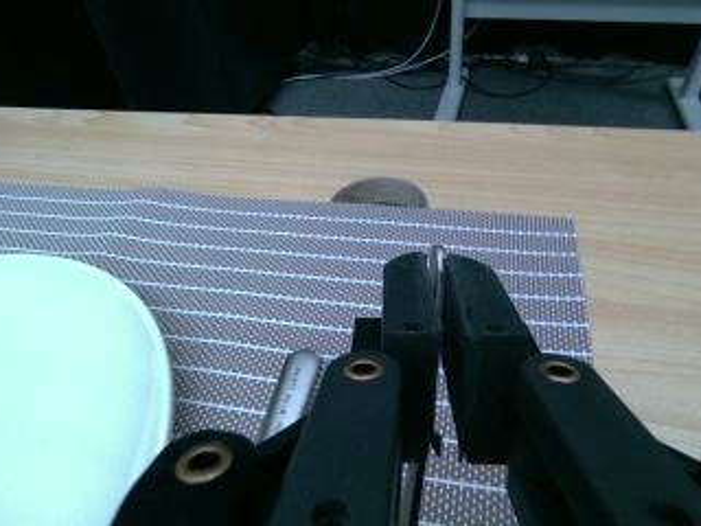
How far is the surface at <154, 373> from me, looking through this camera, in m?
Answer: 0.163 m
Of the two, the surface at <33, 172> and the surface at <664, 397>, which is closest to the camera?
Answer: The surface at <664, 397>
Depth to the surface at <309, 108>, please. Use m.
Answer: 1.631 m
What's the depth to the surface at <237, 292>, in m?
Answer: 0.208 m
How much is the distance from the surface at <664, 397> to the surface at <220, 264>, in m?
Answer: 0.184 m
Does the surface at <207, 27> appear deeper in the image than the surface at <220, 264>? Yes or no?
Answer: Yes
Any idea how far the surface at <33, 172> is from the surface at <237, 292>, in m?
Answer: 0.181 m
